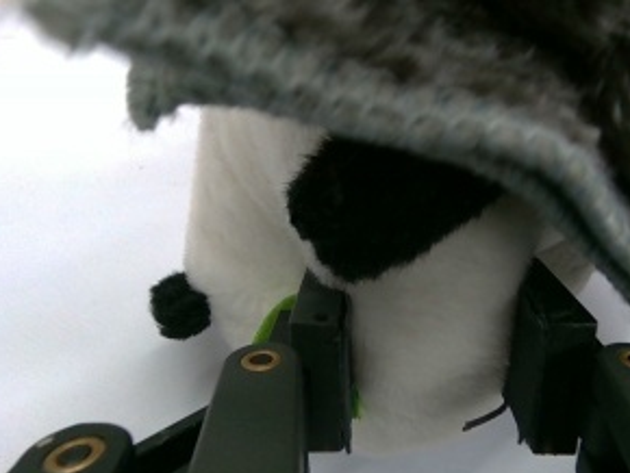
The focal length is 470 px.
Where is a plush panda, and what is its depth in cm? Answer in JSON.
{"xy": [409, 233], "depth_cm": 7.6}
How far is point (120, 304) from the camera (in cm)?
17.2
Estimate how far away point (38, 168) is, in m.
0.198
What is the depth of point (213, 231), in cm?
11.3
